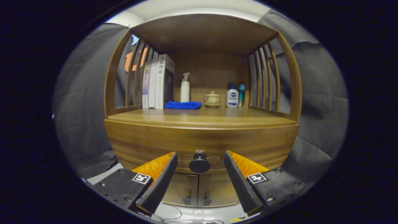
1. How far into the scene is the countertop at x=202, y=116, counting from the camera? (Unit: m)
0.25 m, roughly.
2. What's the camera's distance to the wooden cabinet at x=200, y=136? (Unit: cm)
18 cm from the camera.
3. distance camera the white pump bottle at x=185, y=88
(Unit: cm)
Somewhere near 47 cm.
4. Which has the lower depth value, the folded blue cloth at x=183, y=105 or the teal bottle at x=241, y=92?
The folded blue cloth.
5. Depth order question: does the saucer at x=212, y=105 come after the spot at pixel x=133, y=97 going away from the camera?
yes
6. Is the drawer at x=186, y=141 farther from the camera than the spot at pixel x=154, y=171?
yes
